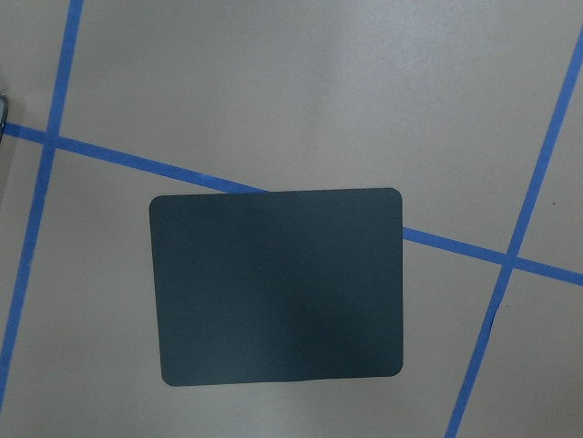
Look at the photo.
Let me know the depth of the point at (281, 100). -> Looks like 339 mm.
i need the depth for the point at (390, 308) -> Roughly 363 mm.
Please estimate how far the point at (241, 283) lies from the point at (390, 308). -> Close to 130 mm.
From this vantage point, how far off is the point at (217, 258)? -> Approximately 353 mm.
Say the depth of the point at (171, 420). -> It's 370 mm away.
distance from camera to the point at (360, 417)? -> About 375 mm.
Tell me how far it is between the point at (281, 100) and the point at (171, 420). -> 291 mm or so.
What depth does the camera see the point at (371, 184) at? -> The camera is 350 mm from the point at (371, 184).
